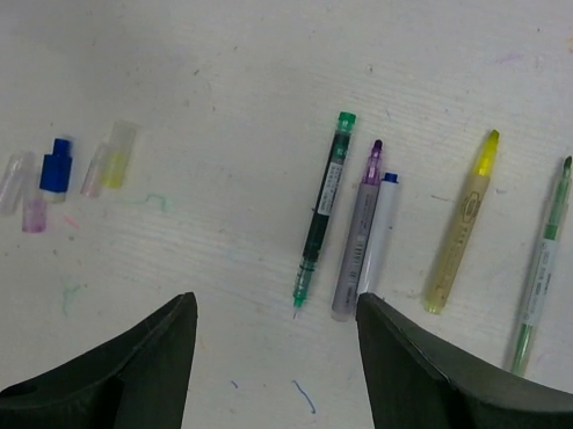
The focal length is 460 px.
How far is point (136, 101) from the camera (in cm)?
27.9
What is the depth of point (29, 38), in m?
0.286
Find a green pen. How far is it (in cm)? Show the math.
Location: (338, 152)
Edges: (297, 308), (349, 112)
Apparent span = √((349 − 297)² + (308 − 112)²) = 203 px
Actual span ≈ 11.7 cm
Depth = focal length × actual span / apparent span = 460 × 11.7 / 203 = 26.5 cm
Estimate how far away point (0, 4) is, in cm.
28.7
